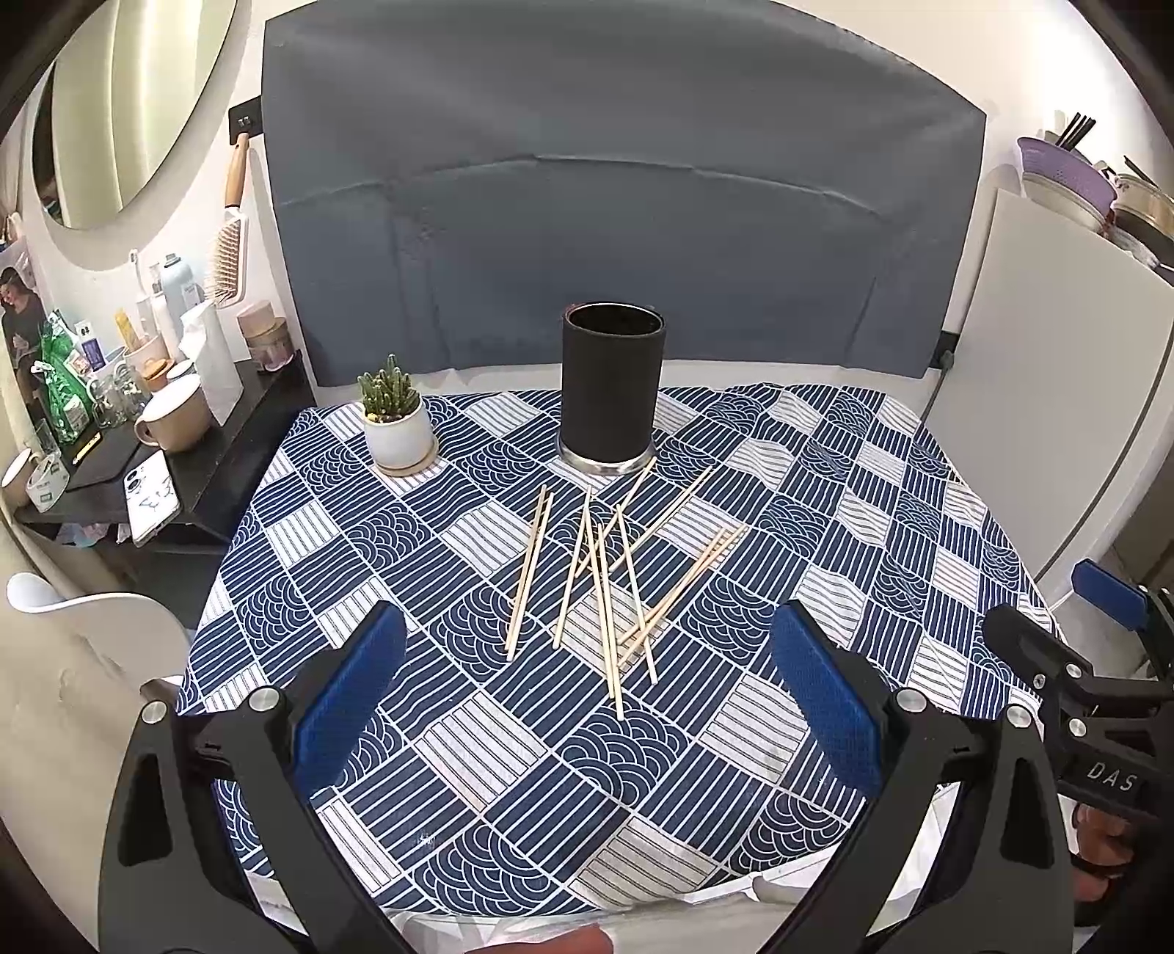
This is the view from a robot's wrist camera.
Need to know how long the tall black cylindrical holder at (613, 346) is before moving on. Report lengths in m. Probably 0.192 meters.
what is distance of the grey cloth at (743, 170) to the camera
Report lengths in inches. The depth is 19.3 inches.
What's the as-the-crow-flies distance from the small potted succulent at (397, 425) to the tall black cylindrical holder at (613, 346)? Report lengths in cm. approx 23.6 centimeters
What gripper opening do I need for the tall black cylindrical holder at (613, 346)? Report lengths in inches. I'd say 3.8 inches.
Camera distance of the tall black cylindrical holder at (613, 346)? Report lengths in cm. About 40.9 centimeters from the camera.
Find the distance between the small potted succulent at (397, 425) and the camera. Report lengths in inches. Roughly 17.4 inches from the viewpoint.
